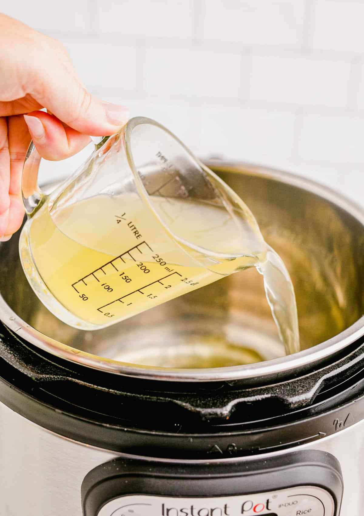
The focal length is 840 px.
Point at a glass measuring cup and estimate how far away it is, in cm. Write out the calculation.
Position in the image: (131, 228)
Edge pixels: (21, 255), (242, 201)
Size in the image = sqrt((242 - 21)^2 + (255 - 201)^2) = 228 px
Real size: about 10.3 cm
Distance from the camera = focal length * real size / size in the image = 840 * 10.3 / 228 = 37.9 cm
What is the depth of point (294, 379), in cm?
35.8
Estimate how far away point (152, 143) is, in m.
0.439
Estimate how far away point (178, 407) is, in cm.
35.0
